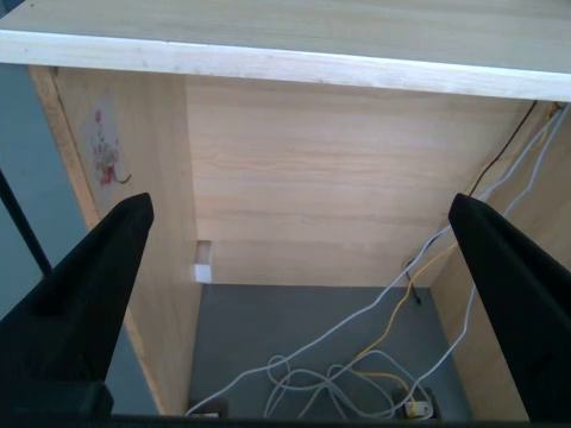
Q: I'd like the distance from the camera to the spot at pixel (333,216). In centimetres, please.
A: 102.0 centimetres
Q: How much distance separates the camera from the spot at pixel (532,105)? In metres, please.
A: 0.811 metres
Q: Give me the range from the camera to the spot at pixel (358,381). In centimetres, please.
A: 105.4 centimetres
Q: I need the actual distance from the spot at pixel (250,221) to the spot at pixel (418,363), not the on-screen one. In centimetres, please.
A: 62.3 centimetres
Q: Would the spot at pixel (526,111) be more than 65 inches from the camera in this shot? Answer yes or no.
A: No
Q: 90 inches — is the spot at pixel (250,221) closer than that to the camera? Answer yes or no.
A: Yes
